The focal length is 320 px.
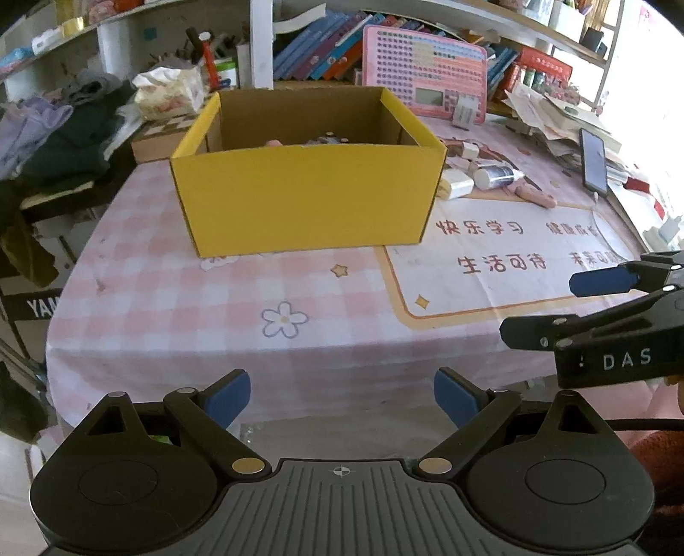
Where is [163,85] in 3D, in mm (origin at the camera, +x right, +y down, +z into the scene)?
(-317, -370, 407)

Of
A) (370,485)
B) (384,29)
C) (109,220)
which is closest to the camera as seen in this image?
(370,485)

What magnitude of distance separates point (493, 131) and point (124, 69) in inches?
38.69

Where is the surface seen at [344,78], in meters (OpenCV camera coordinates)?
(0.002, -0.517, 0.638)

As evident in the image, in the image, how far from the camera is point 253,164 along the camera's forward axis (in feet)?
0.767

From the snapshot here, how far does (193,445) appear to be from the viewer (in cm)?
6.9

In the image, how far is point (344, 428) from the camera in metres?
0.878

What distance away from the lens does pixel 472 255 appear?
0.340 meters

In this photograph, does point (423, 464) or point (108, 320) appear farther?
point (108, 320)

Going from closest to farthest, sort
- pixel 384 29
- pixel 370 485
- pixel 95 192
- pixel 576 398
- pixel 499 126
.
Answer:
pixel 370 485
pixel 576 398
pixel 95 192
pixel 384 29
pixel 499 126

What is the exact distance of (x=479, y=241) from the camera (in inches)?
14.03

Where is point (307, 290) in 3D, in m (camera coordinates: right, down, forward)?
(-0.033, -0.004, 0.289)

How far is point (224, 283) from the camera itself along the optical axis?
286 millimetres

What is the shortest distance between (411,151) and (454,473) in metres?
0.250

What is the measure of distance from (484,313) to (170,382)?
1.020 ft

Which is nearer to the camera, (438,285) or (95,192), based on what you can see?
(438,285)

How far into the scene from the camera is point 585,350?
96 millimetres

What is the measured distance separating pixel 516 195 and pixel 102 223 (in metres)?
0.622

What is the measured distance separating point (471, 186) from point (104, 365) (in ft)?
1.632

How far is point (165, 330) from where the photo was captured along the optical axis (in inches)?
9.82

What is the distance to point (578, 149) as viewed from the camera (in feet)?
1.727

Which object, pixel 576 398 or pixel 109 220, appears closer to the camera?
pixel 576 398

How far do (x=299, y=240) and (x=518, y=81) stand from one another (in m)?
0.840
